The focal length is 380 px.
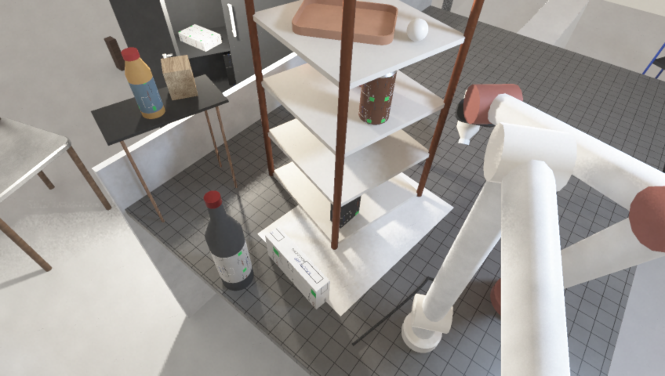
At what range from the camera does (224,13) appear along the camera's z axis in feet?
5.544

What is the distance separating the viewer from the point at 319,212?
3.406ft

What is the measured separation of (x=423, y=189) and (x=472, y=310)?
1.162ft

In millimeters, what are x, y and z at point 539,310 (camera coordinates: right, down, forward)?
(165, 98, 302)

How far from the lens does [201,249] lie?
0.963 meters

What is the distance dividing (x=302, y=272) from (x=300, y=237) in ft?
0.585

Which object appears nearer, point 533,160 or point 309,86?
point 533,160

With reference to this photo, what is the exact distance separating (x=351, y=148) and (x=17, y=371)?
160.8 centimetres

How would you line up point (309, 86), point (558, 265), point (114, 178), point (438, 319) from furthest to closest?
point (114, 178) > point (309, 86) > point (438, 319) > point (558, 265)

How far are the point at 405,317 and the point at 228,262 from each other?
40.2 centimetres

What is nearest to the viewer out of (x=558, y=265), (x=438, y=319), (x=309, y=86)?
(x=558, y=265)

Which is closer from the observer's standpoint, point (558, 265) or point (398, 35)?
point (558, 265)

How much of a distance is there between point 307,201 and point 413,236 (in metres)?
0.305

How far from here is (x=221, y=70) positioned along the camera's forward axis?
2.142m

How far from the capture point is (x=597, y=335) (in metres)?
0.846

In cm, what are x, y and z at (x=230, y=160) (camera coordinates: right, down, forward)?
(-27.7, -7.3, 102.1)

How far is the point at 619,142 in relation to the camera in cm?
129.3

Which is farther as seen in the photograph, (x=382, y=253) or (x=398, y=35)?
(x=382, y=253)

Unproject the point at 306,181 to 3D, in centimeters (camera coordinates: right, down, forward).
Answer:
(-7.8, -2.0, 111.4)

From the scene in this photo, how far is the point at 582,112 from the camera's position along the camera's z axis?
4.592 ft

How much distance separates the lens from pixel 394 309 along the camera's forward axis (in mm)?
867

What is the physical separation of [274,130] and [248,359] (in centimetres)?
96.8

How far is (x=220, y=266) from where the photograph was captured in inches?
31.94
